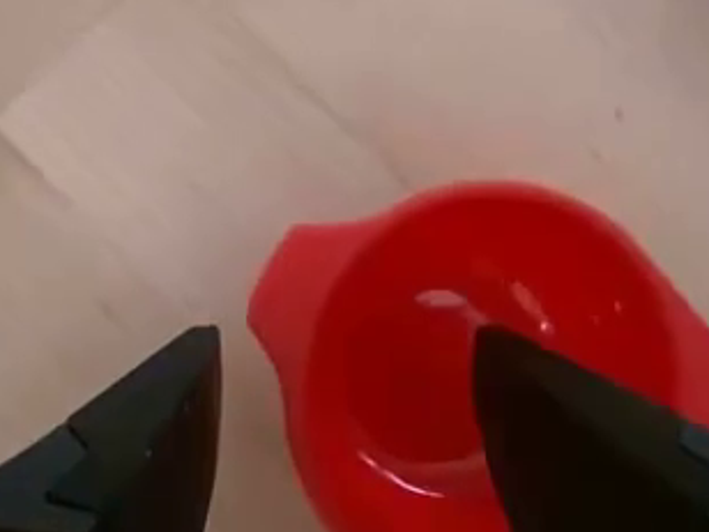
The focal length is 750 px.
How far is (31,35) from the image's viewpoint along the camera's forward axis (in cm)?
13.2

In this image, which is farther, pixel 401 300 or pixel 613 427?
pixel 401 300

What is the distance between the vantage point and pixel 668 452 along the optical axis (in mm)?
73

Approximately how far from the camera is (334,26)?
13.9cm

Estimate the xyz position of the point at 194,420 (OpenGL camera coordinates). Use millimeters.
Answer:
(-19, -19, -89)

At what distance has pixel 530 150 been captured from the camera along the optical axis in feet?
0.464

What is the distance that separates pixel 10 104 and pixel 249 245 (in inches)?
2.00

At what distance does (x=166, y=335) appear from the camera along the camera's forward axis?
0.428 feet

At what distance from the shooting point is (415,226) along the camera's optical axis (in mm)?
125

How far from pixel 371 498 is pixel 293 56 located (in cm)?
7.9

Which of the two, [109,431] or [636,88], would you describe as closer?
[109,431]

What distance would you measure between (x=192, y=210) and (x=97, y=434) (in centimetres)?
6.8

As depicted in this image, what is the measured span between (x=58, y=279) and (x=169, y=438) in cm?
6.4

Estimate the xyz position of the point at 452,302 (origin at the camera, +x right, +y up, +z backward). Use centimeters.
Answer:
(1.7, -0.6, -13.3)

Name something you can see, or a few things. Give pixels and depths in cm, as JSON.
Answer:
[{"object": "red cup", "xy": [410, 376], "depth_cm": 13.1}]

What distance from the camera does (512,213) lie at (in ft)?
0.416

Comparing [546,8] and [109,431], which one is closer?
[109,431]

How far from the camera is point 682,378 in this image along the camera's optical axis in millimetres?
128
